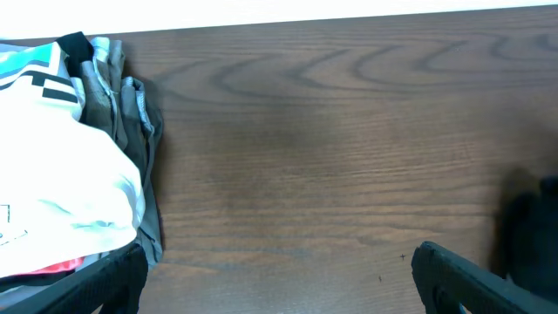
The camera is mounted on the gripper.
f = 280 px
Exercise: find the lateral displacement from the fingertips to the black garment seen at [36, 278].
20.8 cm left
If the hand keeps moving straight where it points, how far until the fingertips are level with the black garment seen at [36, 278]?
9.7 cm
